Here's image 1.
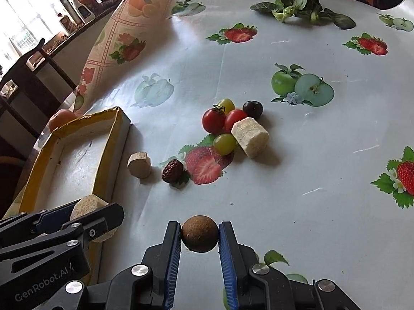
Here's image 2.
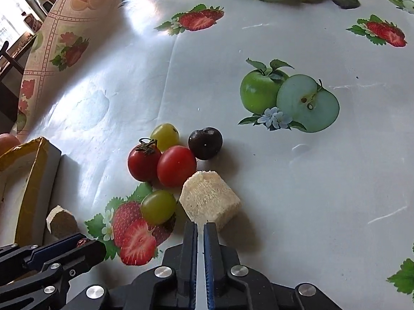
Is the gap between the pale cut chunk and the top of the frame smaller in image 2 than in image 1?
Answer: No.
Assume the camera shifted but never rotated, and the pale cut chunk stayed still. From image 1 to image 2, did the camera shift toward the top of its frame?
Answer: Yes.
